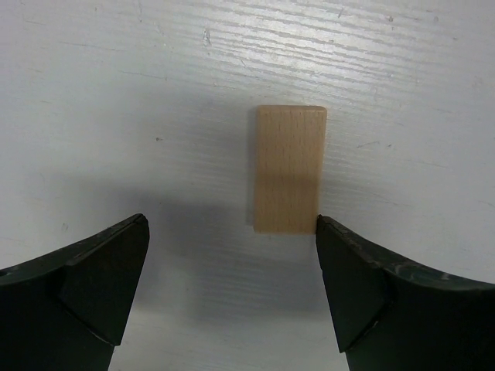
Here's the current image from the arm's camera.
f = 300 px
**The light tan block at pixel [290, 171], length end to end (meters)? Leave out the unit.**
0.058

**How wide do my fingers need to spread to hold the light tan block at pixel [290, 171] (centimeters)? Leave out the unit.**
3.0

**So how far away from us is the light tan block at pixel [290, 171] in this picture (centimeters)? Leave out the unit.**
13.5

